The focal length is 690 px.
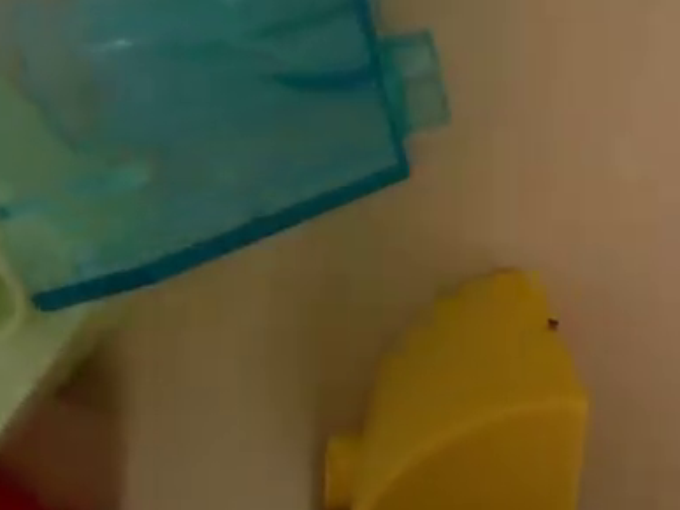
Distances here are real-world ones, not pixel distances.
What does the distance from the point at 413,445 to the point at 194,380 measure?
0.129 ft

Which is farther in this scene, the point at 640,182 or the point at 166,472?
the point at 166,472

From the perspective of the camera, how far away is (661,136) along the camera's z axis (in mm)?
74

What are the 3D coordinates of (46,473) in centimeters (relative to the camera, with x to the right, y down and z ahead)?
(-4.2, 3.2, 10.1)

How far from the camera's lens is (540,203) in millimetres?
78

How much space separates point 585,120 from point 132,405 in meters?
0.069

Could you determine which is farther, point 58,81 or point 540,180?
point 540,180

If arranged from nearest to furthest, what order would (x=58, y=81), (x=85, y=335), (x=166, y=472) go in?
(x=58, y=81) < (x=85, y=335) < (x=166, y=472)

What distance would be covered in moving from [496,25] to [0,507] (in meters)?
0.088

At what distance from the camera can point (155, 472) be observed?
0.098 m

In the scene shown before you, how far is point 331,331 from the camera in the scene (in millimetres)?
87

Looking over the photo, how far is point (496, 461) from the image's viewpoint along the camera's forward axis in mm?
61

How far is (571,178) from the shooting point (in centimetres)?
7.7

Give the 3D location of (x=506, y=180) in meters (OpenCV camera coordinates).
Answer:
(0.019, -0.009, 0.078)

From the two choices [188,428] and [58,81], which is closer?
[58,81]

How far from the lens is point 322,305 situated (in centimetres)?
8.6

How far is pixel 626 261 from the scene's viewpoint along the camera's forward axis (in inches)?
3.09

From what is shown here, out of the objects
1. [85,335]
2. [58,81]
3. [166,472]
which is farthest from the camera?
[166,472]

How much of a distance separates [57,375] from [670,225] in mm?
71

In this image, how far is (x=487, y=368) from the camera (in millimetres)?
67

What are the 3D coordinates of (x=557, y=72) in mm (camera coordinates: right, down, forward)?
(24, -20, 74)

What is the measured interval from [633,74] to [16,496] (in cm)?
9.6

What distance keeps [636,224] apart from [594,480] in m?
0.036
